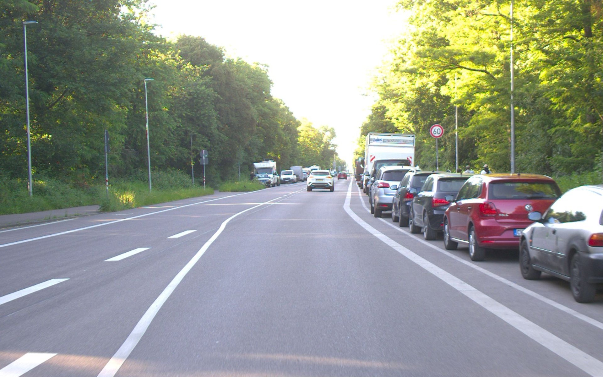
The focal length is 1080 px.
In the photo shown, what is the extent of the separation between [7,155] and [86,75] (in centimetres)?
763

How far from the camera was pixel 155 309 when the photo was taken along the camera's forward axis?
1168 cm

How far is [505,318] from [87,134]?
49206 millimetres

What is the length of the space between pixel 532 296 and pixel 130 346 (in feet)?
18.6

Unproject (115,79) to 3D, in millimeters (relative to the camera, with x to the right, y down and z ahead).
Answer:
(-9931, -5629, 58072)

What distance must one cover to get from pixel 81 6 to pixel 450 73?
68.9 feet

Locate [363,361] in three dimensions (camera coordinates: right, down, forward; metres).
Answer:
(0.51, 1.39, 8.55)

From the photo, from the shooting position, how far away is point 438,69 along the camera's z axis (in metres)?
61.6

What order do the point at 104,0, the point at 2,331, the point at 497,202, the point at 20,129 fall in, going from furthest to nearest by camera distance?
the point at 104,0 > the point at 20,129 > the point at 497,202 > the point at 2,331

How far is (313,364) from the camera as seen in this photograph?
8.45m

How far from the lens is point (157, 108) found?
260ft

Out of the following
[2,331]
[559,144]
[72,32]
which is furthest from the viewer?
[72,32]

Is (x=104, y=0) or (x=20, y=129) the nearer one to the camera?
(x=20, y=129)

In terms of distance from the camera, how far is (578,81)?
36.1 meters

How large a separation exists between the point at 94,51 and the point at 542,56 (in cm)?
2396

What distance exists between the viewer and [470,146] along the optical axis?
7165 centimetres

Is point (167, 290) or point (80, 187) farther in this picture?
point (80, 187)

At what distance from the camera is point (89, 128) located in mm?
60289

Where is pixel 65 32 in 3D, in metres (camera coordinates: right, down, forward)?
(-12.25, -7.89, 56.26)

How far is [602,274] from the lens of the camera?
38.7 ft

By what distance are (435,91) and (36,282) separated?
61396mm

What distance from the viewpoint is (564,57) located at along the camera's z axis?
122ft

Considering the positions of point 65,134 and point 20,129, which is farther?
point 65,134
